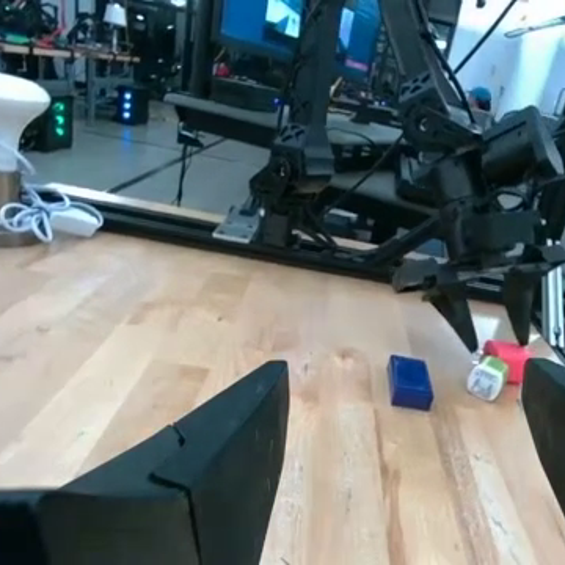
The distance separating the blue block at pixel 410,386 from the fingertips is 33.0 cm.
